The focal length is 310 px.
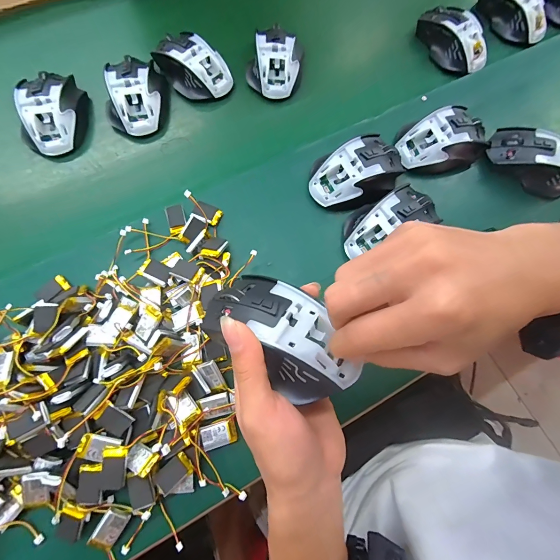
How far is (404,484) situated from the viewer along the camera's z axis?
327 mm

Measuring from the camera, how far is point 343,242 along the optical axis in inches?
13.78

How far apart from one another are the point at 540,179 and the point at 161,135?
478 millimetres

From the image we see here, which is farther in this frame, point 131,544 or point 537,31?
point 537,31

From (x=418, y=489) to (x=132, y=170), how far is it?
486 mm

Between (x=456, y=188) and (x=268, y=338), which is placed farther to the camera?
(x=456, y=188)

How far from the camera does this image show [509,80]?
1.419ft

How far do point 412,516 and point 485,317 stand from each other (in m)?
0.266

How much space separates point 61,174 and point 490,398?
1.333 metres

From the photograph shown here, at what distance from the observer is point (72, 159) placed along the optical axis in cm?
38.6

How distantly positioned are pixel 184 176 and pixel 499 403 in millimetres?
1241

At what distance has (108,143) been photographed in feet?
1.288

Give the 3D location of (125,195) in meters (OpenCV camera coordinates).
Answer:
(-0.189, -0.103, 0.376)

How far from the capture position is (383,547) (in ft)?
0.797

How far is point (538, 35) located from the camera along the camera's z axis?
0.479 meters

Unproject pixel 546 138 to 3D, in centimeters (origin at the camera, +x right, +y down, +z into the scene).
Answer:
(31.9, -16.9, 36.8)

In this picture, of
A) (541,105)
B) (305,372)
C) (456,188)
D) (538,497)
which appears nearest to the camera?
(305,372)

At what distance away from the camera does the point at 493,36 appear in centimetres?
48.5

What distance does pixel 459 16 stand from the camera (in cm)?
44.0

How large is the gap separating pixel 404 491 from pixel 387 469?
0.112 ft

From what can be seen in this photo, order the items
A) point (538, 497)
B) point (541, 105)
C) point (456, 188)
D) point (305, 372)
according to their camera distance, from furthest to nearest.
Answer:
1. point (541, 105)
2. point (456, 188)
3. point (538, 497)
4. point (305, 372)

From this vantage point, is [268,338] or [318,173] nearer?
[268,338]

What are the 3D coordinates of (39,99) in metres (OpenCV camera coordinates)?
(-0.284, -0.213, 0.363)
